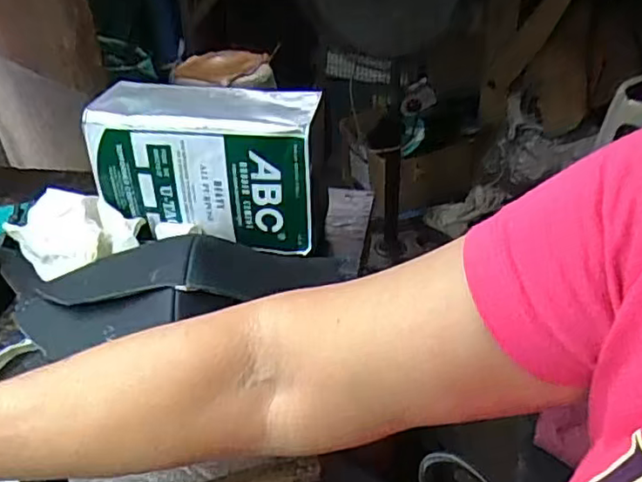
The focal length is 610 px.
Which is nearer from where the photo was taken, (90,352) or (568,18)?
(90,352)

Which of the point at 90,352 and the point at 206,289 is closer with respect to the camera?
the point at 90,352

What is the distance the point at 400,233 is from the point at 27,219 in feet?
4.387

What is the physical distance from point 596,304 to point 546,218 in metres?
0.041

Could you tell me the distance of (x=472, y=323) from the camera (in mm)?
267

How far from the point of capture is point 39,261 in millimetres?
614

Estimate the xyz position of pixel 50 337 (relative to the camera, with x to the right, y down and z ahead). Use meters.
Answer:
(-0.238, 0.085, 0.544)

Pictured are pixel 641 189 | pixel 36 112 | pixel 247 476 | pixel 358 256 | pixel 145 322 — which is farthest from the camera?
pixel 36 112

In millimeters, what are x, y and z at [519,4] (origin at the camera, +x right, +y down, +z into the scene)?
(572, -680, 1735)

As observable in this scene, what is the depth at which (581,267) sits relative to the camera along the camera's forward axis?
0.238m

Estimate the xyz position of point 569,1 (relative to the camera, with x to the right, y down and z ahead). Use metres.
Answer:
(0.723, -0.698, 1.748)

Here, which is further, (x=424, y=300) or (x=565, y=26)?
(x=565, y=26)

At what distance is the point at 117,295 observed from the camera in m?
0.533

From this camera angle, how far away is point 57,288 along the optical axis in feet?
1.919

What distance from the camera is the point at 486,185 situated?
196.6 centimetres

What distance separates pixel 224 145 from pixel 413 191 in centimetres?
132.4

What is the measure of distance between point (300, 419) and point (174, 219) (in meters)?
0.377

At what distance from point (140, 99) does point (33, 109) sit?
50.37 inches

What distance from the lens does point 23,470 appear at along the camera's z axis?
0.340 meters

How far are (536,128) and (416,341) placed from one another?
70.81 inches

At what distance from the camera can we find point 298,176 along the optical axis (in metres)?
0.597

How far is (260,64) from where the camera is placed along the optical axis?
5.441 ft

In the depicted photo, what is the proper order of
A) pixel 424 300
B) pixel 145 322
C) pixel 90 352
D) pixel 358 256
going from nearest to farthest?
pixel 424 300 < pixel 90 352 < pixel 145 322 < pixel 358 256
